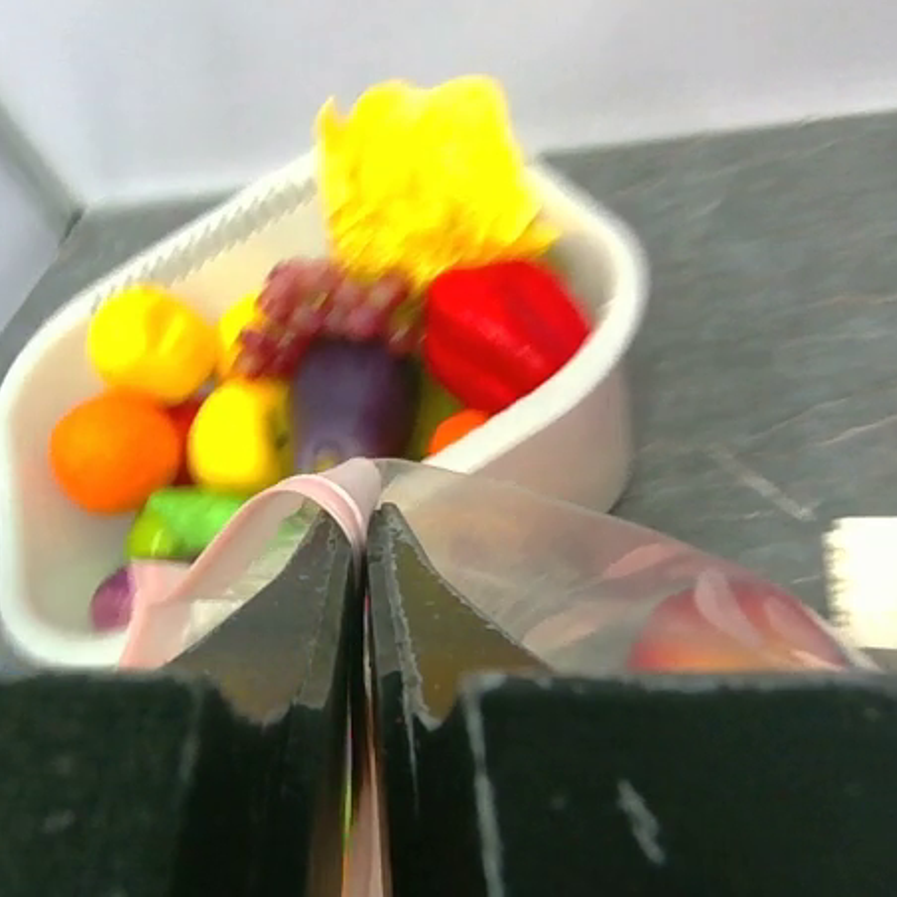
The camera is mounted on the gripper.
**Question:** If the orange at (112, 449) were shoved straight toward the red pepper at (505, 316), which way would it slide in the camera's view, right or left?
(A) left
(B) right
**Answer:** B

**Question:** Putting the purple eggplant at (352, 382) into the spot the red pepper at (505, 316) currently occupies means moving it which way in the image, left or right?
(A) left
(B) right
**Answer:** B

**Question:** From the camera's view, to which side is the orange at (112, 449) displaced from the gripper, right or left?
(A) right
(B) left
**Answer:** B

